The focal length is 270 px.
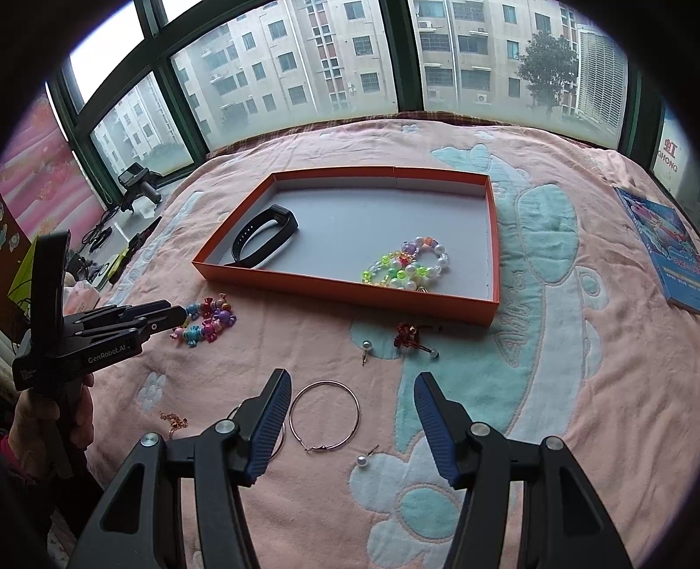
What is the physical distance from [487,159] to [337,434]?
42.8 cm

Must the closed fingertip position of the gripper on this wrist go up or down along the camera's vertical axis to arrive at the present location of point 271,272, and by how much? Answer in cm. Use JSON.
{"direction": "up", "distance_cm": 6.2}

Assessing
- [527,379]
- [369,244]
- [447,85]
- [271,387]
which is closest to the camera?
[271,387]

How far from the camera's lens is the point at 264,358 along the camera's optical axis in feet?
0.673

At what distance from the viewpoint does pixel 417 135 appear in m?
0.424

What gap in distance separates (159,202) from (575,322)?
3.063ft

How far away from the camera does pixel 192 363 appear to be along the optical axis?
21.4 centimetres

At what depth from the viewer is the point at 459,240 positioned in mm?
242

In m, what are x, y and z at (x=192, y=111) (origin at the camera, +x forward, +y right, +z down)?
(0.528, -0.460, -0.552)

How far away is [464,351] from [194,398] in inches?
8.68

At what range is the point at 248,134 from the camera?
23.61 inches

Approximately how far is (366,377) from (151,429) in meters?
0.204

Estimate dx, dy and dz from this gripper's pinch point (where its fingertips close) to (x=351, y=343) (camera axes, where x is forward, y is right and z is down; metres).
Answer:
(0.071, -0.001, -0.006)

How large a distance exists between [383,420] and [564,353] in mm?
146

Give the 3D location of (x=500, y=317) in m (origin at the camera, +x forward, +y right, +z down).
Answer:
(0.188, 0.116, 0.012)

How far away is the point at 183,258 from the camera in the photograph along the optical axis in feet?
1.081

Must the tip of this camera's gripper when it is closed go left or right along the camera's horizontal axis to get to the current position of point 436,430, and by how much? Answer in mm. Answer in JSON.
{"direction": "right", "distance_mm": 29}

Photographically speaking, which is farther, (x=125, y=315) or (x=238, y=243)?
(x=238, y=243)

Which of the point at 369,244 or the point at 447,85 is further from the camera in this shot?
the point at 447,85

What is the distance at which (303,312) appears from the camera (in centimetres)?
22.6

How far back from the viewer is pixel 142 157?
0.656 metres

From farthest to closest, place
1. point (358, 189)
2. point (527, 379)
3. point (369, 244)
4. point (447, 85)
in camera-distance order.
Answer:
1. point (447, 85)
2. point (358, 189)
3. point (369, 244)
4. point (527, 379)

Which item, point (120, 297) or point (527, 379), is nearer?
point (527, 379)

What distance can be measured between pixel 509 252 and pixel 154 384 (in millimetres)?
373

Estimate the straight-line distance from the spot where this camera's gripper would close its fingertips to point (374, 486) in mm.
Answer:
75

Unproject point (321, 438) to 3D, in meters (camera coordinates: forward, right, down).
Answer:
(0.159, -0.020, 0.088)

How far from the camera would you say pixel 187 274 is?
301 mm
